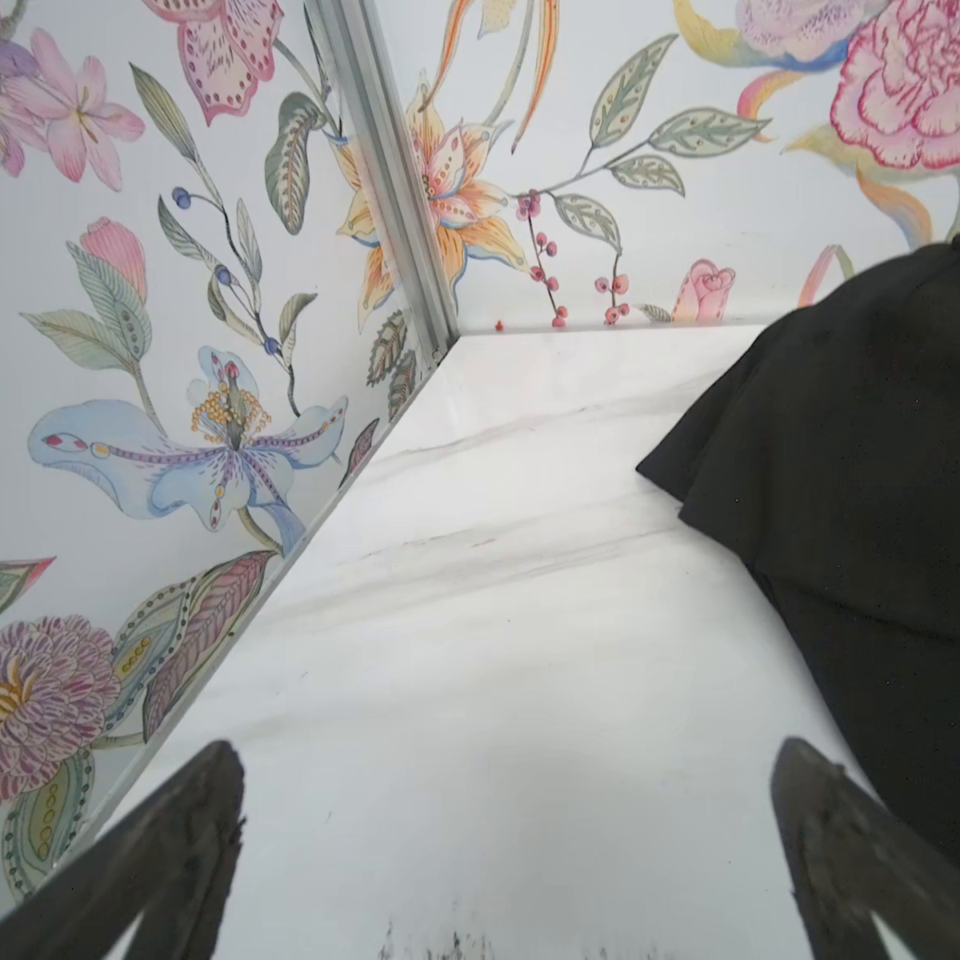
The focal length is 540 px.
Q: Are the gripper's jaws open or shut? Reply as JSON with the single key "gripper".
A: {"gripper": "open"}
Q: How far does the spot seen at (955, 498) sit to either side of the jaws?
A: 6.1 in right
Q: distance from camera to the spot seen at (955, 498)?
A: approximately 7.3 in
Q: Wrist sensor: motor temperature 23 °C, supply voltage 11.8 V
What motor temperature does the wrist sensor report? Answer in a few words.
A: 23 °C
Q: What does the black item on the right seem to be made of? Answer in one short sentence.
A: It seems to be made of fabric.
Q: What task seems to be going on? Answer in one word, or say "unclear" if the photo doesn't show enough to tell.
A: Unclear
